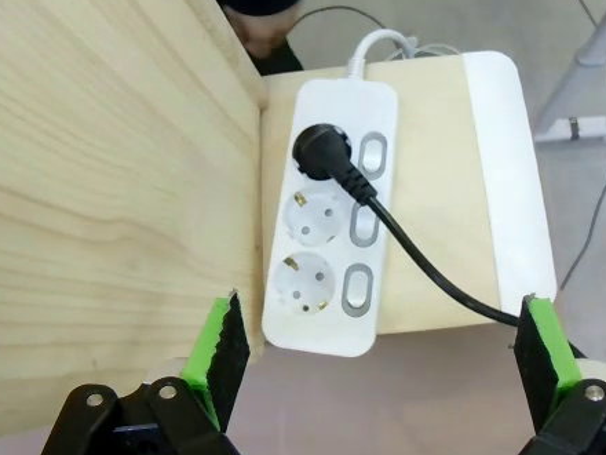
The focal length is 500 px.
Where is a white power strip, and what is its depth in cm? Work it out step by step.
Location: (329, 241)
Edges: (315, 352), (349, 78)
Span in the image = sqrt((349 - 315)**2 + (352 - 78)**2) = 276 px
True span ~ 17.7 cm
Distance from the camera = focal length * true span / span in the image = 500 * 17.7 / 276 = 32.1 cm
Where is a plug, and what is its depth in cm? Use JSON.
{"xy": [321, 150], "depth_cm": 29.6}
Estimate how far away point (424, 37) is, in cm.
146.6
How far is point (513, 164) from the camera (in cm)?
34.7
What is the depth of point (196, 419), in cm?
8.4
